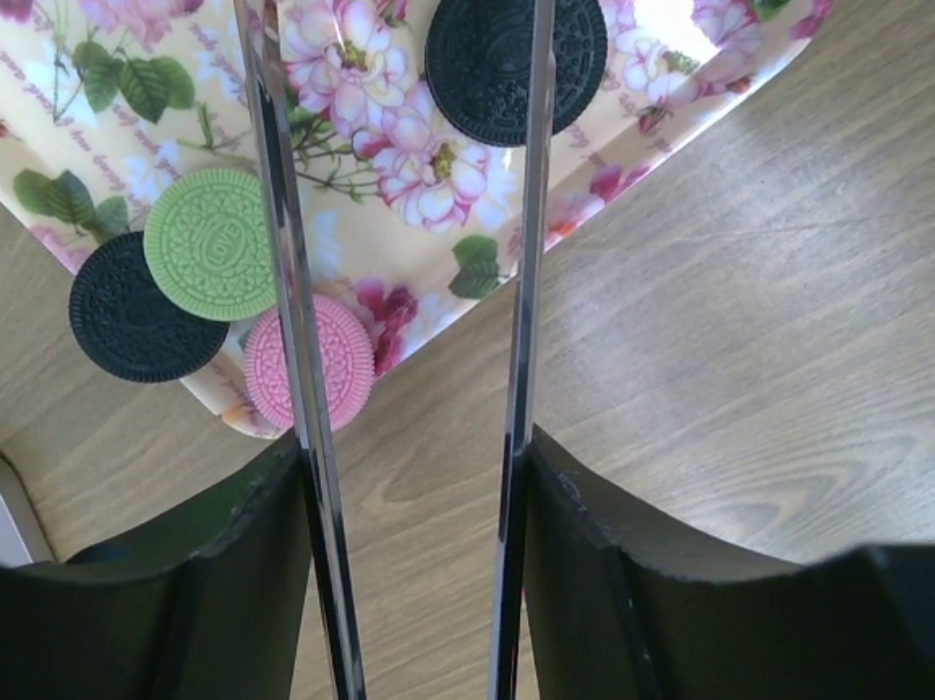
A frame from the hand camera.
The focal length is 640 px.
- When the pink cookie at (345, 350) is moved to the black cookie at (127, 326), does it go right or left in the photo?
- left
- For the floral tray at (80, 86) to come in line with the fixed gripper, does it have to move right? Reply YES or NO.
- YES
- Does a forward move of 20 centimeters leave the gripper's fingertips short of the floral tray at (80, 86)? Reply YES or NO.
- NO
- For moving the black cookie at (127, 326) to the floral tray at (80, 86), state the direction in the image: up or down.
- up
